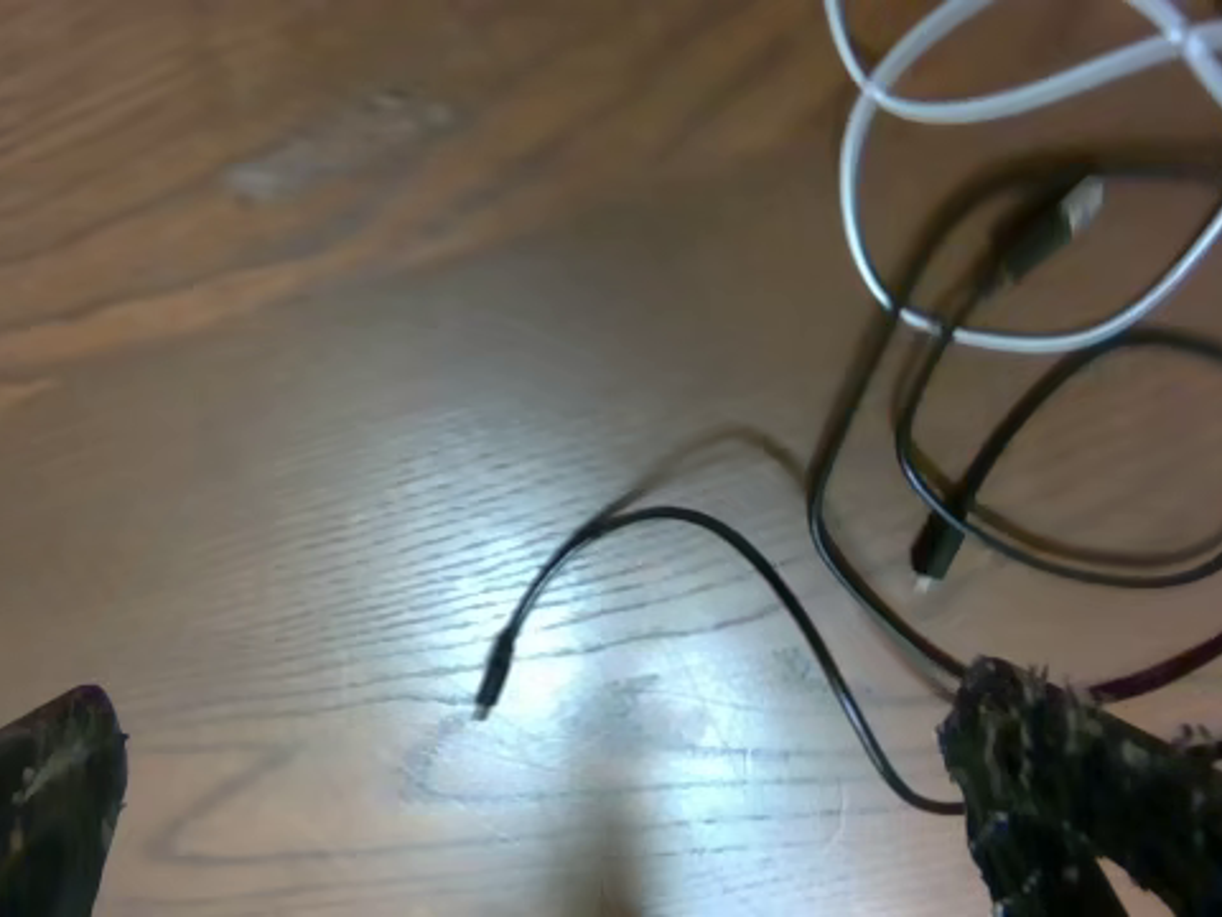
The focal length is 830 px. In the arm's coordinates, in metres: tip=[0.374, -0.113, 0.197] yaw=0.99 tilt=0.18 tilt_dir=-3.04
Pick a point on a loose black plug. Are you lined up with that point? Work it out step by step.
Loose black plug: pixel (497, 686)
Going straight down, the gripper lands at: (583, 387)
Error right in the picture: about -0.033 m
Error up in the picture: about -0.127 m
Picture right, in the arm's axes = (cos(yaw), sin(yaw)) = (cos(0.99), sin(0.99)) = (0.549, 0.836)
Picture up, in the arm's axes = (-sin(yaw), cos(yaw)) = (-0.836, 0.549)
Move = error right * picture right + error up * picture up = -0.033 * (0.549, 0.836) + (-0.127) * (-0.836, 0.549) = (0.088, -0.097) m
New position = tip + move = (0.374, -0.113) + (0.088, -0.097) = (0.462, -0.210) m
Distance to move = sqrt(0.088^2 + (-0.097)^2) = 0.131 m
Lined up (within 0.02 m)? 0.131 >= 0.02, so no
